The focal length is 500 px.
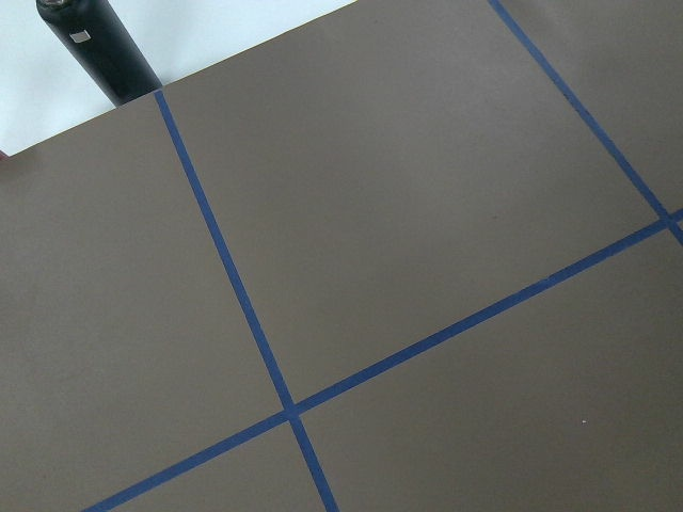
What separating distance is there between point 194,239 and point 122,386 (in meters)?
0.159

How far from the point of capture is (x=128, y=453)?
45.2cm

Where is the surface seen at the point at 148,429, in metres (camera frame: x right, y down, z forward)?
(-0.178, 0.158, 0.458)

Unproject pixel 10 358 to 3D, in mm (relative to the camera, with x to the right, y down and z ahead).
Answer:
(-331, 101, 493)

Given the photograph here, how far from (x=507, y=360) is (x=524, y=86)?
0.976 ft

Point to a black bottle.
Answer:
(96, 48)

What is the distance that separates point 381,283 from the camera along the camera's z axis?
0.482 metres

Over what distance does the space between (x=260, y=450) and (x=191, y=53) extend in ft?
1.830

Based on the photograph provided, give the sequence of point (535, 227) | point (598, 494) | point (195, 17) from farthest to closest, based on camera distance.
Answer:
point (195, 17), point (535, 227), point (598, 494)

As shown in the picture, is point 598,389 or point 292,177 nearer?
point 598,389

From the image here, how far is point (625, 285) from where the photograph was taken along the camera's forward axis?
45.8 centimetres

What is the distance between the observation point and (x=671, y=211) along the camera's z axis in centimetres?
47.7

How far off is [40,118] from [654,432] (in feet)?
2.683

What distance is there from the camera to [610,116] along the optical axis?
0.518 m

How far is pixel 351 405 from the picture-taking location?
44.8 centimetres

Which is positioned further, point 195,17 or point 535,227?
point 195,17

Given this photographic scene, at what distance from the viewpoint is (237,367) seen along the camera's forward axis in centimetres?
46.9

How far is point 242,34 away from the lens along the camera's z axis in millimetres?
715
